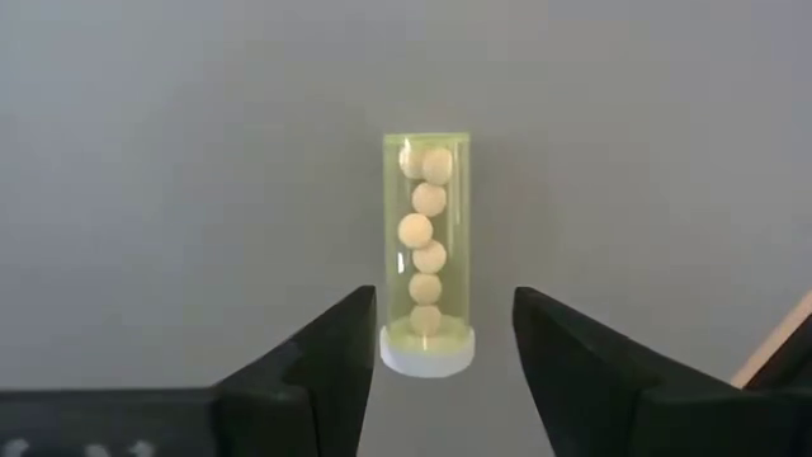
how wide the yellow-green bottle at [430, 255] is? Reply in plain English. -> The real-world width of the yellow-green bottle at [430, 255] is close to 24 millimeters.
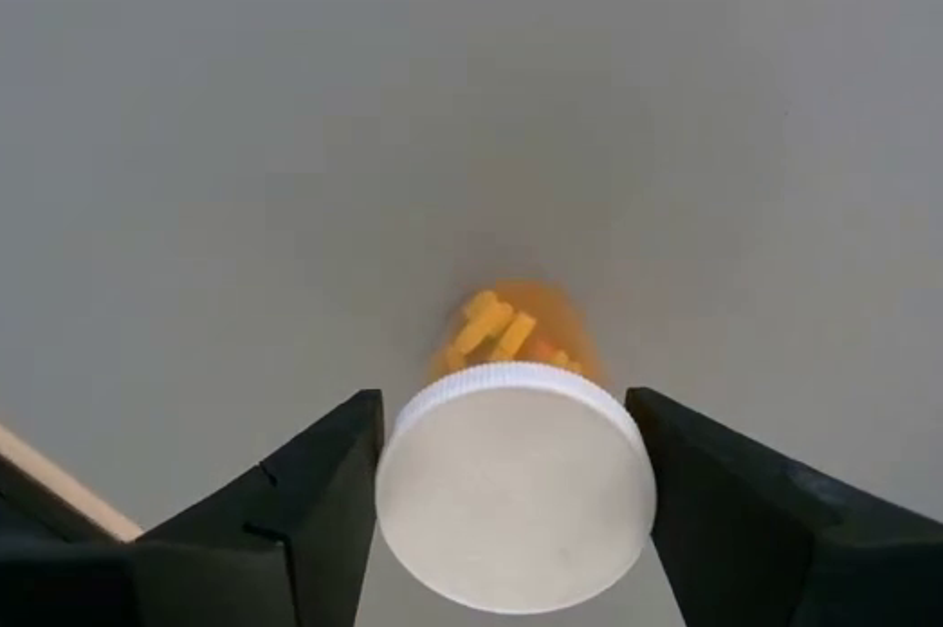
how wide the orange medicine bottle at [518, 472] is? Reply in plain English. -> The real-world width of the orange medicine bottle at [518, 472] is close to 42 millimeters.
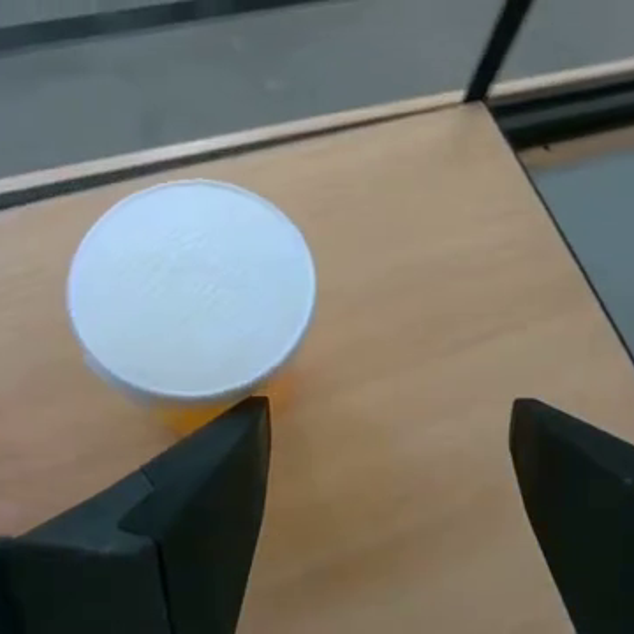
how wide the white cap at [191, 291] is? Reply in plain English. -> The real-world width of the white cap at [191, 291] is close to 47 millimeters.
